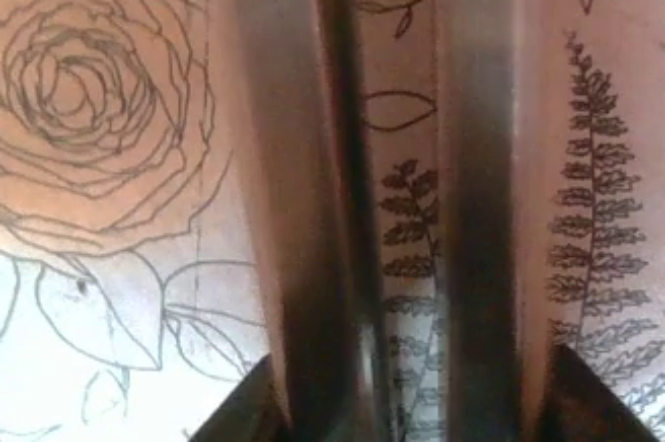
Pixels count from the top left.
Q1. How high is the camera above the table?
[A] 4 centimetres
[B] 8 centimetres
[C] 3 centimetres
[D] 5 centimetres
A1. [B]

